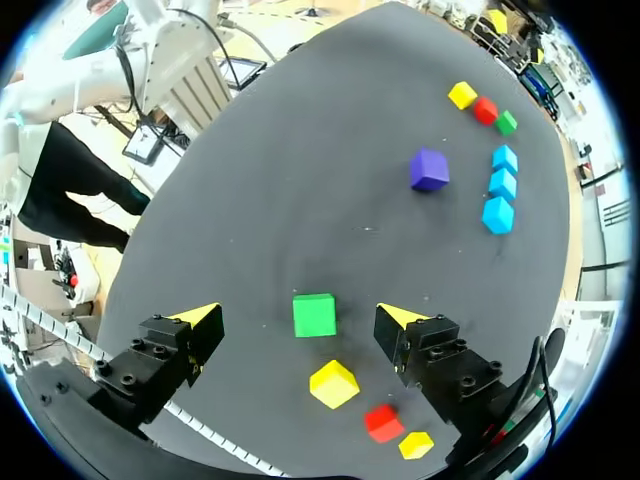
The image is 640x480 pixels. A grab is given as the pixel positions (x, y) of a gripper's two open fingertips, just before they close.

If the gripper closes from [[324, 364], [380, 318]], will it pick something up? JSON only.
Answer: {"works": false, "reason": "finger_hits_object"}

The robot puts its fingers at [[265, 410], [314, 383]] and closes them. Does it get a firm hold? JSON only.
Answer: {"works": false, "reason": "finger_hits_object"}

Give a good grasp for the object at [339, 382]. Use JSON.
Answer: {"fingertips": [[303, 398], [363, 355]]}

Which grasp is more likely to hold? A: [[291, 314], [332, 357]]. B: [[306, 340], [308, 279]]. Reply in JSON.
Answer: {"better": "B", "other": "finger_hits_object"}

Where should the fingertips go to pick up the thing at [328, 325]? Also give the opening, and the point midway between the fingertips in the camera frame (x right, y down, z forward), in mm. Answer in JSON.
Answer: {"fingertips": [[282, 311], [344, 309]], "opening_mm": 53, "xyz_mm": [6, 67, 171]}

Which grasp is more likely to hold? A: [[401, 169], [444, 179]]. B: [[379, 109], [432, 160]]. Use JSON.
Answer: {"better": "A", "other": "finger_hits_object"}

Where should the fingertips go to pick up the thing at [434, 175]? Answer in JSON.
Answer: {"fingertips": [[390, 165], [453, 183]]}

